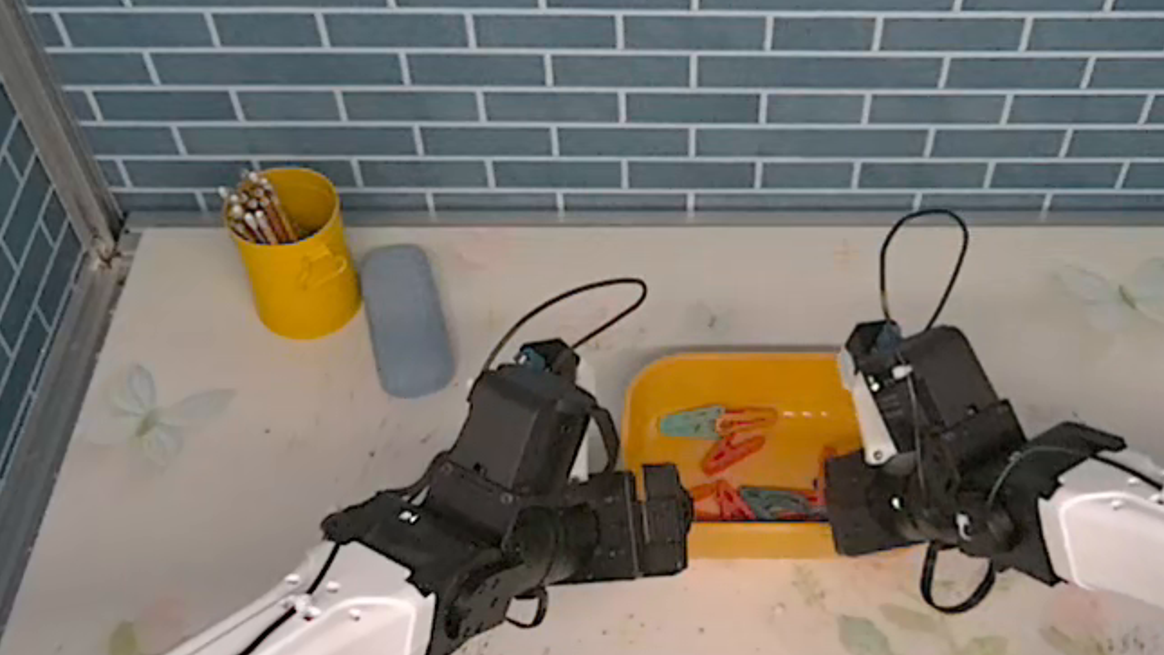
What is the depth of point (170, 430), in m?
1.088
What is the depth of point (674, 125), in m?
1.182
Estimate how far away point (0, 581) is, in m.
1.022
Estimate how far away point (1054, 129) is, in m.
1.197
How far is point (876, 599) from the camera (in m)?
0.988
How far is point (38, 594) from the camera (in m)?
0.997
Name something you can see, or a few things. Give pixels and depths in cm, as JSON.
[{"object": "blue-grey fabric case", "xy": [408, 331], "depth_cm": 112.0}, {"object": "pens in cup", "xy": [251, 210], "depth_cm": 100.0}, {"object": "yellow pen cup", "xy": [305, 284], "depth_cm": 107.7}]
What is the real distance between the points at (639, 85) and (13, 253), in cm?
54.9
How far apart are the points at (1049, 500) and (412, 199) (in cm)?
77.6
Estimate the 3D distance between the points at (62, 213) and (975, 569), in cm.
87.2
